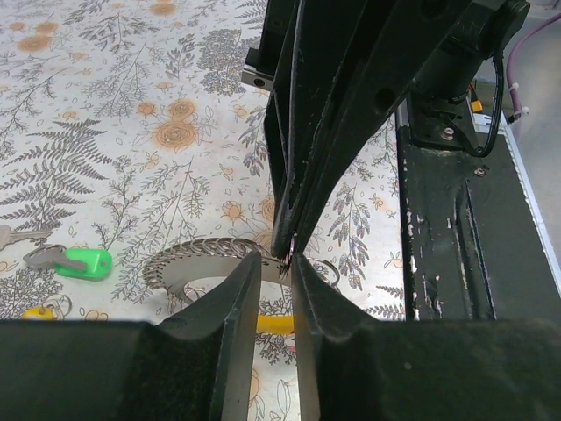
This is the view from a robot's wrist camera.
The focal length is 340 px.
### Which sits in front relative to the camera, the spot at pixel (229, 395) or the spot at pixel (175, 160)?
spot at pixel (229, 395)

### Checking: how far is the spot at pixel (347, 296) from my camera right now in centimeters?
26.6

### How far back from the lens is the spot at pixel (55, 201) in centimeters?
30.0

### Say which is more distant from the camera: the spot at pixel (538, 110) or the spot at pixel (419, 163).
spot at pixel (538, 110)

